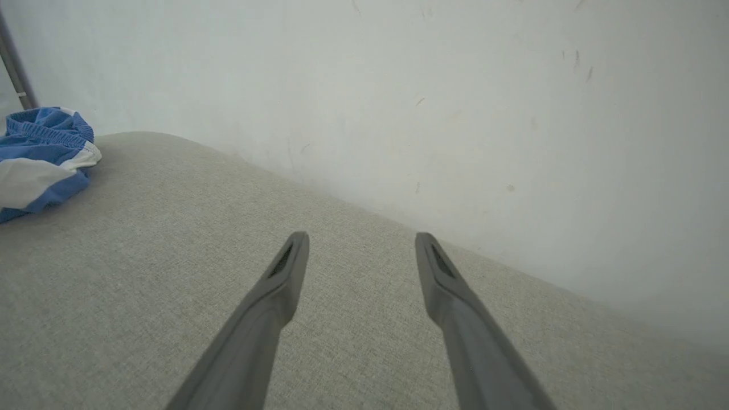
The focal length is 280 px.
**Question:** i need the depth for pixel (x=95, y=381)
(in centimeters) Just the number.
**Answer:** 14.0

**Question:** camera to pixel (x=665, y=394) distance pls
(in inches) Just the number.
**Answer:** 7.3

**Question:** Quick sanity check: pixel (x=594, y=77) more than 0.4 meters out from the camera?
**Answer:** nope

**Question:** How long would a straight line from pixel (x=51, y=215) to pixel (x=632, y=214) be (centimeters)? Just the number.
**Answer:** 60.3

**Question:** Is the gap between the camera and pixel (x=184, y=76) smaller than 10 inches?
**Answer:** nope

